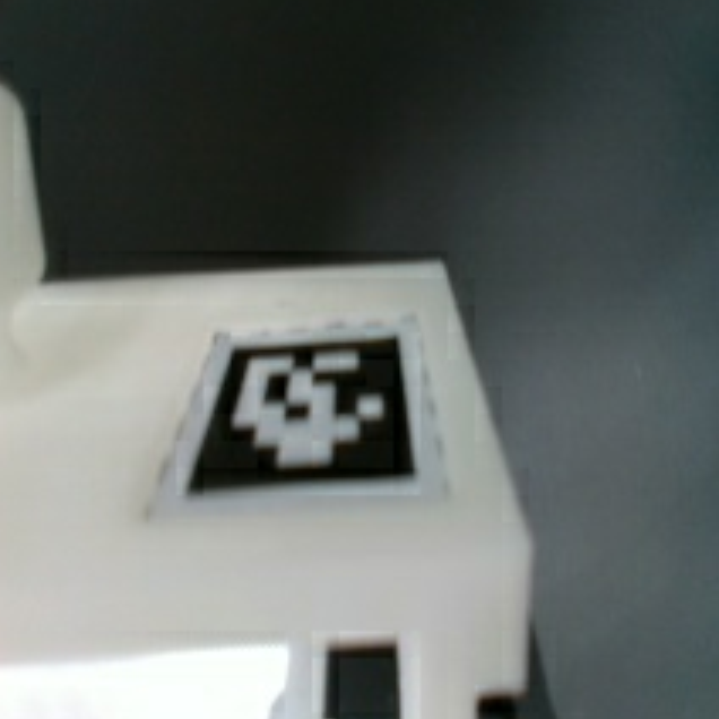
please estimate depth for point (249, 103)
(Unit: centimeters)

11.9 centimeters

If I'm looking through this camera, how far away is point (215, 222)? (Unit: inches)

4.9 inches

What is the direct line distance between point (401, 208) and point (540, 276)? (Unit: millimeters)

34 millimeters

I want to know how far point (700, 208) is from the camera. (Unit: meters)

0.122 meters

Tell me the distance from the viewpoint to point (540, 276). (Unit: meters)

0.126 meters

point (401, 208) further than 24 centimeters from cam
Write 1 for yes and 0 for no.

0

